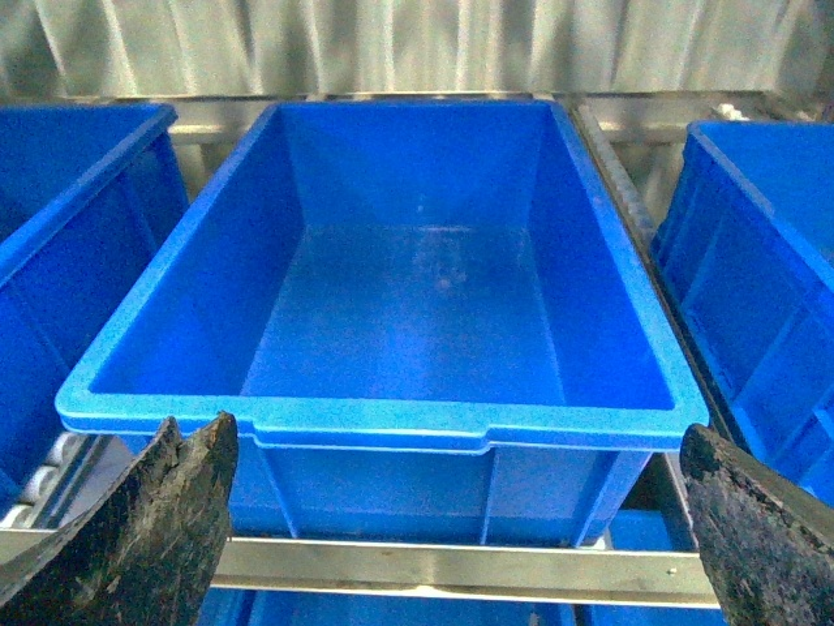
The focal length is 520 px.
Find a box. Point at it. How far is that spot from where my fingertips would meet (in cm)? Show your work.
Where the fingertips would meet: pixel (458, 436), depth ≈ 10.0 cm
Box: pixel (418, 314), depth ≈ 58.3 cm
Ahead = object depth - fingertip depth = 58.3 - 10.0 = 48.3 cm
Right of the fingertips ≈ -0.6 cm
Down from the fingertips ≈ -2.7 cm
Straight-line distance = √(ahead² + right² + down²) = √(48.3² + (-0.6)² + (-2.7)²) = 48.4 cm
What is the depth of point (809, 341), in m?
0.363
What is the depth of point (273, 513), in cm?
35.2
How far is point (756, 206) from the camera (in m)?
0.434
